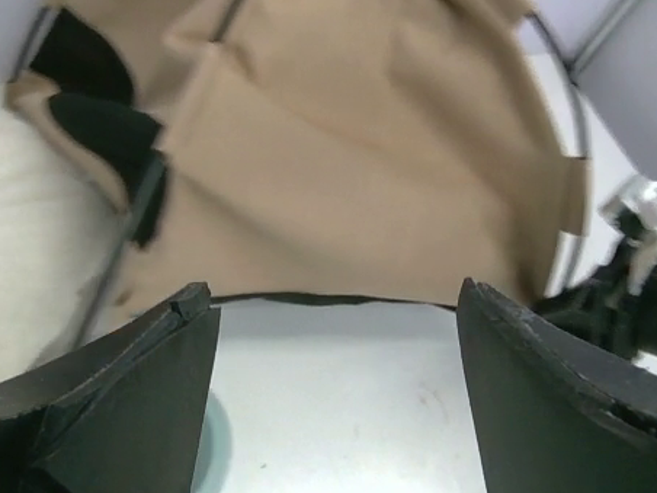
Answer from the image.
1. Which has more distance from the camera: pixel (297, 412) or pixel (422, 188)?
Pixel (297, 412)
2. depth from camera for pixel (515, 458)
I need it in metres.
0.102 m
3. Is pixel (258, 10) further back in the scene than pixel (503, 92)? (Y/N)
N
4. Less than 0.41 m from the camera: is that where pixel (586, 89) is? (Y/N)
N
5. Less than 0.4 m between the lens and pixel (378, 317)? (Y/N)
N
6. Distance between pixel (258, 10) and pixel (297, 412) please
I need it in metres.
0.354 m
